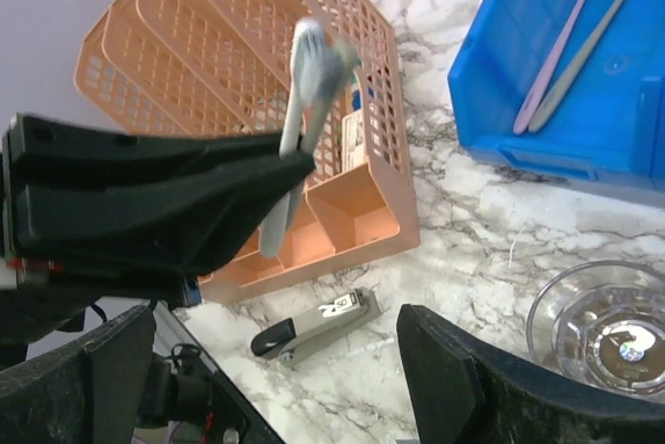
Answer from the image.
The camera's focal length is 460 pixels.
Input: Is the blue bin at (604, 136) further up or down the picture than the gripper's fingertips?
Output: up
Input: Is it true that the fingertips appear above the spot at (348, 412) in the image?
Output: yes
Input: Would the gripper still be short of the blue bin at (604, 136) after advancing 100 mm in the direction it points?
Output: yes
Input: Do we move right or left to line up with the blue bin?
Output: right
